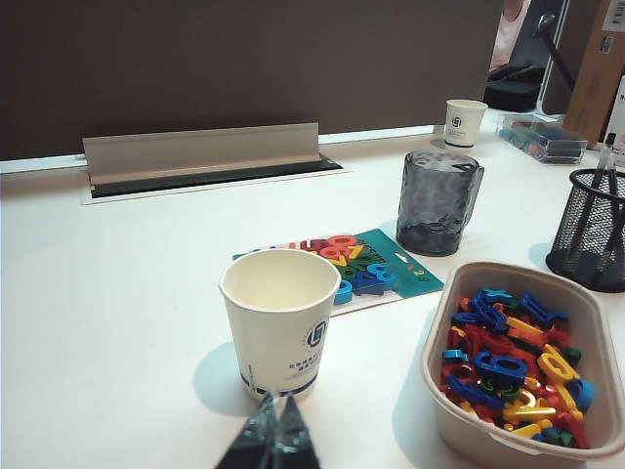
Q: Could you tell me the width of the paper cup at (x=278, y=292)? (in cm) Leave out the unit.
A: 5.9
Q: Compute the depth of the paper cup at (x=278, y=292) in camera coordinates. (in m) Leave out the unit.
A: 0.311
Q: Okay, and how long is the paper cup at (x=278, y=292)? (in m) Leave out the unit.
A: 0.094
